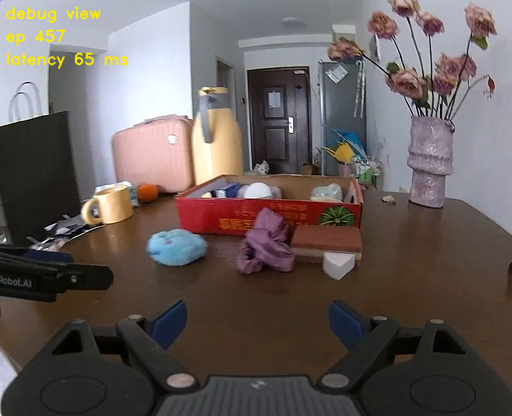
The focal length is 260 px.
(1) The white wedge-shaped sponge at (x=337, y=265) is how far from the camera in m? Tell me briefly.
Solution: Roughly 0.31m from the viewpoint.
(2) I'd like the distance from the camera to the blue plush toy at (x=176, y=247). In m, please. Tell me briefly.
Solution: Estimated at 0.36m.
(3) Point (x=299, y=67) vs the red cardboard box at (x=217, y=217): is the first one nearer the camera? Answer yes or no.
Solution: no
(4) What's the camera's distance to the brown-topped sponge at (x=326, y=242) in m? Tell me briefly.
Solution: 0.35m.
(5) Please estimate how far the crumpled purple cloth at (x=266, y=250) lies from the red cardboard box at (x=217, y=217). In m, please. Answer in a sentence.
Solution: That's roughly 0.15m.
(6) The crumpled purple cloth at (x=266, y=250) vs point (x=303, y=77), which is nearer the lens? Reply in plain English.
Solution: The crumpled purple cloth at (x=266, y=250), by the look of it.
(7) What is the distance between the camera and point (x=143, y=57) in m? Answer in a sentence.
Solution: That's 2.78m.
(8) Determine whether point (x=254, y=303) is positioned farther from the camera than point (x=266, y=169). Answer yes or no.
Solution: no
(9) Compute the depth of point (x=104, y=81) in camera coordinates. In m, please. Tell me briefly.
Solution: Looks like 3.01m.
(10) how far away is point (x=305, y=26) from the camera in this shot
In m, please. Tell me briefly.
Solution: About 3.46m from the camera.
